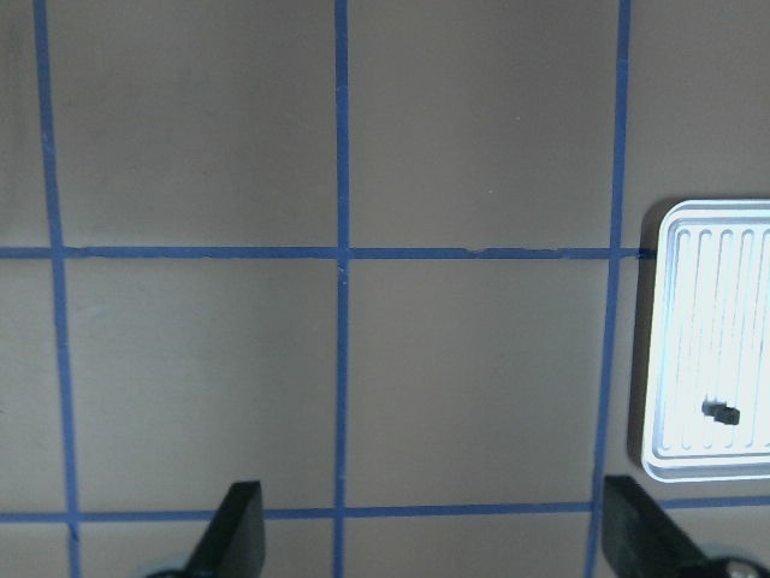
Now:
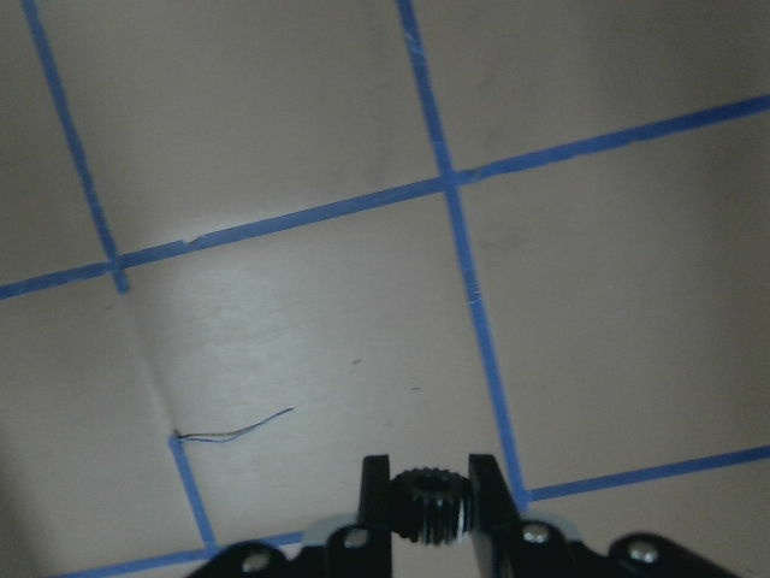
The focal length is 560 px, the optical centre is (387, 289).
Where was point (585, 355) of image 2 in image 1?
[148, 413]
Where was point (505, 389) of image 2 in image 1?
[80, 428]
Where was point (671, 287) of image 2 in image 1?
[221, 373]
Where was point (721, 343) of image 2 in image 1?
[254, 425]
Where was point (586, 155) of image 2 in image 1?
[168, 259]
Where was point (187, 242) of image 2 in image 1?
out of view
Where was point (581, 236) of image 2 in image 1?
[156, 319]
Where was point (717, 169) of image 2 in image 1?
[265, 292]
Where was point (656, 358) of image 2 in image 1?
[203, 426]
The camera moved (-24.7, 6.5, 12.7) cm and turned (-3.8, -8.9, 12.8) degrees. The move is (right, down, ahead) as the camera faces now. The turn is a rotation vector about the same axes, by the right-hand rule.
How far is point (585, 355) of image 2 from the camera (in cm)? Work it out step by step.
Match in image 1: (148, 413)
Lens distortion: small
Without the rotation = (148, 413) rotated by (3.8, 8.9, -12.8) degrees = (274, 407)
Parallax in x = 274 - 585 = -311 px
Pixels from centre = 274 - 387 = -113 px
Depth = (focal length × move right - pixels from centre × move ahead) / parallax = (560 × (-24.7) - (-113) × 12.7) / (-311) = (-13832 - (-1435.1)) / (-311) = -12396.9 / (-311) = 39.9 cm
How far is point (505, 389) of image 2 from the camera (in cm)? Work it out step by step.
Match in image 1: (80, 428)
Lens distortion: small
Without the rotation = (80, 428) rotated by (3.8, 8.9, -12.8) degrees = (219, 432)
Parallax in x = 219 - 505 = -286 px
Pixels from centre = 219 - 387 = -168 px
Depth = (focal length × move right - pixels from centre × move ahead) / parallax = (560 × (-24.7) - (-168) × 12.7) / (-286) = (-13832 - (-2133.6)) / (-286) = -11698.4 / (-286) = 40.9 cm
